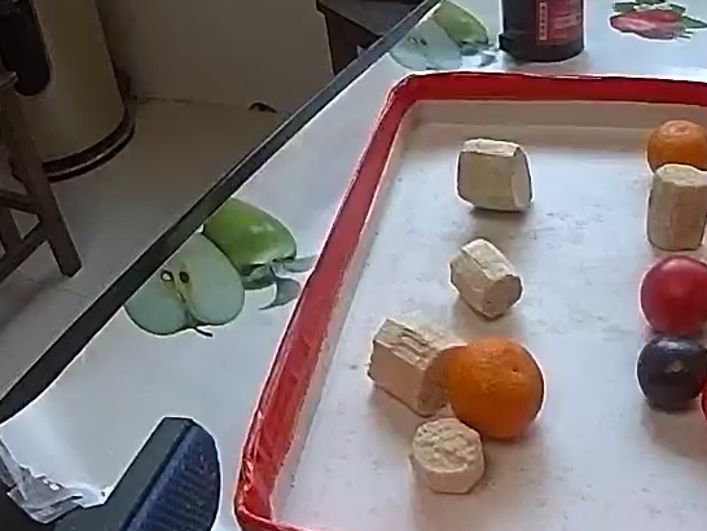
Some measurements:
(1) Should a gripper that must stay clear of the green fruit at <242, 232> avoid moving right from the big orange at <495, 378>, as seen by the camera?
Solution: No
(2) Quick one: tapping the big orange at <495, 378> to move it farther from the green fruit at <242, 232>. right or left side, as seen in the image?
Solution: Left
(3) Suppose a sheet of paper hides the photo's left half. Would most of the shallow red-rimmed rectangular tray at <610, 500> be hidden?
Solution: No
